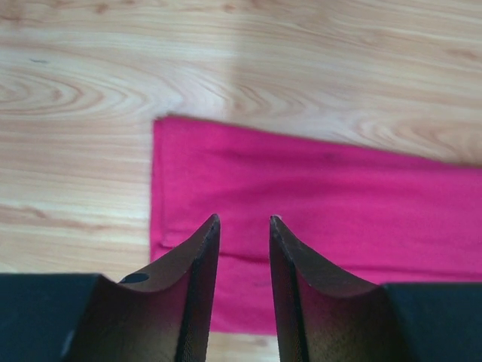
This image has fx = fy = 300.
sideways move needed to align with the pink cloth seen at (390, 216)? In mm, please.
142mm to the right
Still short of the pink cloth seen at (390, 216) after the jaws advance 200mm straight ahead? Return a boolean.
false
